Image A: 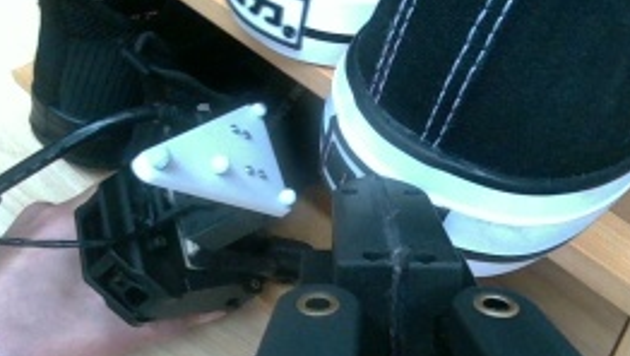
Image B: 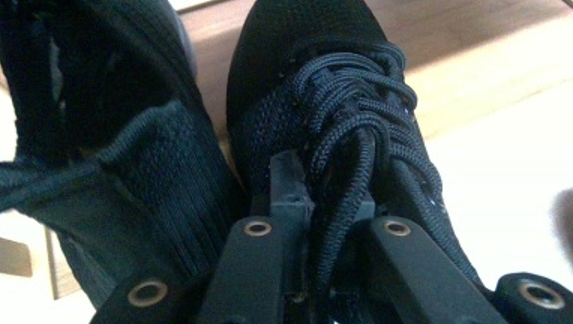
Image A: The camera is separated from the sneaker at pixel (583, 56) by 109 millimetres.
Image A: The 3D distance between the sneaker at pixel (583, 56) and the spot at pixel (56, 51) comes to 279 millimetres.
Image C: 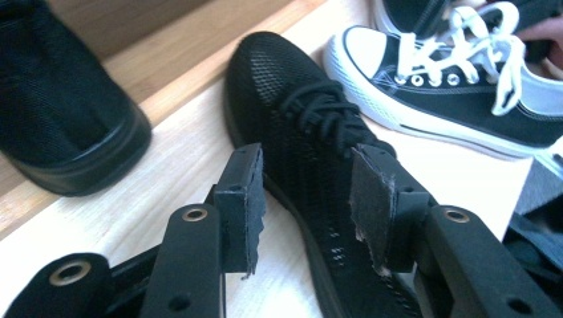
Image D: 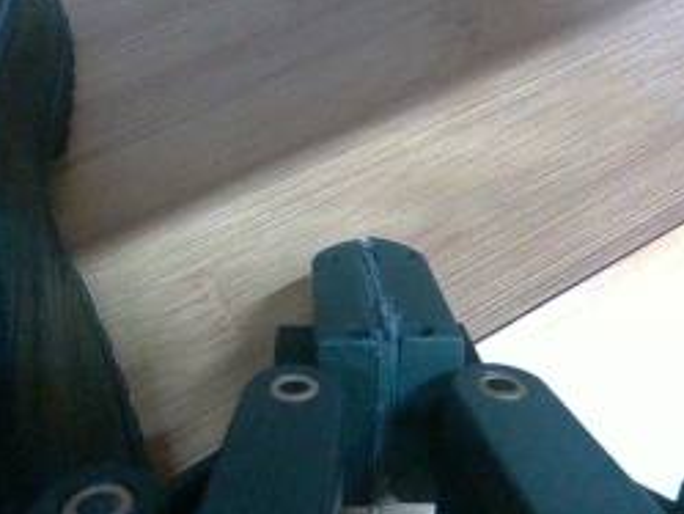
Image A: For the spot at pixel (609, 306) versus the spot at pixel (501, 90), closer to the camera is the spot at pixel (501, 90).
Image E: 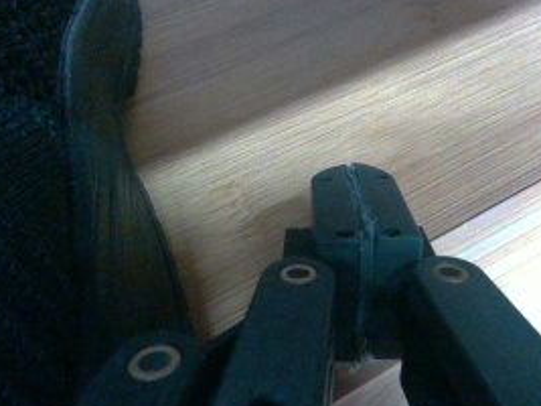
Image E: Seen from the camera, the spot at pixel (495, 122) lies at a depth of 126 millimetres.
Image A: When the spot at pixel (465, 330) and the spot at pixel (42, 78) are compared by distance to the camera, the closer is the spot at pixel (465, 330).
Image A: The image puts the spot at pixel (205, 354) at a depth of 292 millimetres.
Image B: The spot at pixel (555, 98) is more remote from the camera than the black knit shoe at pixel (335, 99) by 142 millimetres.
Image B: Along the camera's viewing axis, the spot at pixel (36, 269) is 169 millimetres out.
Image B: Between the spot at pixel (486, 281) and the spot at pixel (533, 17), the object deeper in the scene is the spot at pixel (533, 17).
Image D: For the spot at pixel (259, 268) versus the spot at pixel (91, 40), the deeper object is the spot at pixel (91, 40).
